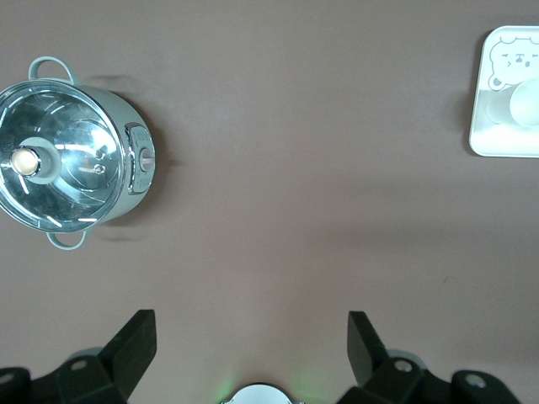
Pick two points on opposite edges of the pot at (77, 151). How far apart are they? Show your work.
Real span ≈ 26.2 cm
Opposite edges: (20, 221), (108, 91)
Apparent span = √((108 - 20)² + (221 - 91)²) = 157 px
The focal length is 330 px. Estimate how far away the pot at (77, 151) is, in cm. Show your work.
Depth = focal length × real span / apparent span = 330 × 26.2 / 157 = 55.1 cm
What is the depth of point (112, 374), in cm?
11.5
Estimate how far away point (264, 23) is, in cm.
58.2
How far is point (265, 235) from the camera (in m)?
0.658
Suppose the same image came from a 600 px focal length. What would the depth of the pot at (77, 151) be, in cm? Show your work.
Depth = focal length × real span / apparent span = 600 × 26.2 / 157 = 100.1 cm
